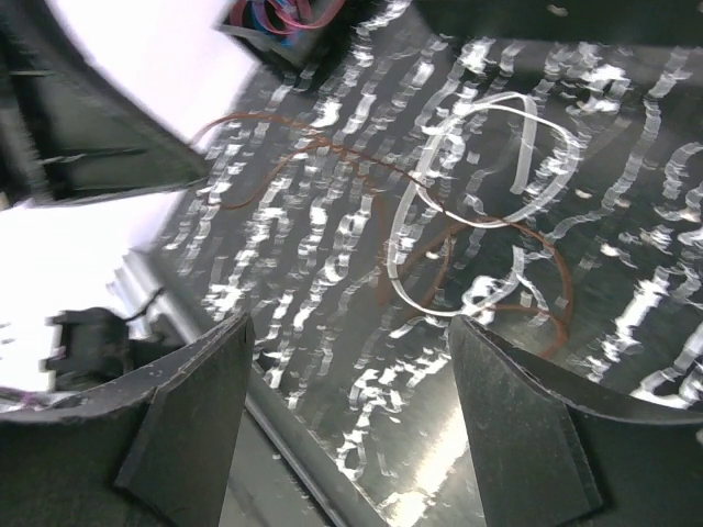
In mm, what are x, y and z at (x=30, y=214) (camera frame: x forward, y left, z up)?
(642, 492, 81)

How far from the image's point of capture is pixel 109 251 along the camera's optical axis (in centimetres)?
73.7

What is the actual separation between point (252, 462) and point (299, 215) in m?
0.268

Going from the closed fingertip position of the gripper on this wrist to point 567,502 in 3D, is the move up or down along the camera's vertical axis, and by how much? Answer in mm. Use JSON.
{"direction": "down", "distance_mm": 19}

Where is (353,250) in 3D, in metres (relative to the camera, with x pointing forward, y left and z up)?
(0.435, 0.003, 0.018)

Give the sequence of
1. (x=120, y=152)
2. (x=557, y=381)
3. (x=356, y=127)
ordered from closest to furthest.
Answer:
(x=557, y=381), (x=120, y=152), (x=356, y=127)

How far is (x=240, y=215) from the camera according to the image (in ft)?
1.890

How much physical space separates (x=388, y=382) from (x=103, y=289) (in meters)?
0.621

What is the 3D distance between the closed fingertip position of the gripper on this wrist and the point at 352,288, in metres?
0.271

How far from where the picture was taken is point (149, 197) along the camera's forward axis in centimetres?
73.4

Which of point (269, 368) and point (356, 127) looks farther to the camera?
point (356, 127)

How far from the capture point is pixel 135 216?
28.96 inches

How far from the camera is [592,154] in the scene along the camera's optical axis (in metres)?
0.321

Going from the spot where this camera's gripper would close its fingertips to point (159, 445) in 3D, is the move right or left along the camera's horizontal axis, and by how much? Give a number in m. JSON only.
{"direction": "left", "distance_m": 0.034}

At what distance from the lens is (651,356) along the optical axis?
0.261 meters

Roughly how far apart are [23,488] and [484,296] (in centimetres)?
31.9

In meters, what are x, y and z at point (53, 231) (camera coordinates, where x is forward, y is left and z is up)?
(0.669, 0.476, 0.058)

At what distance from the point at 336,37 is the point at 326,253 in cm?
31.4

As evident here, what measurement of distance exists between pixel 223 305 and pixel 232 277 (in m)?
0.037

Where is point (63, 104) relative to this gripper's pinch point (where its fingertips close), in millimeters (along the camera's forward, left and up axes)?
(51, 136, 96)

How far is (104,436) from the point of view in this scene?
0.199ft

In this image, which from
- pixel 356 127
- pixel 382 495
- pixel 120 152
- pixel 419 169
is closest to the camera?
pixel 120 152

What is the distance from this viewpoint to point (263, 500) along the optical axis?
0.400 m

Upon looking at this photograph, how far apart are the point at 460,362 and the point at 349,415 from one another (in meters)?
0.265

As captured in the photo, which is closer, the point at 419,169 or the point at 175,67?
the point at 419,169

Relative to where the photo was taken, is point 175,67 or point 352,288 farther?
point 175,67

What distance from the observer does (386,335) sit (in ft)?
1.247
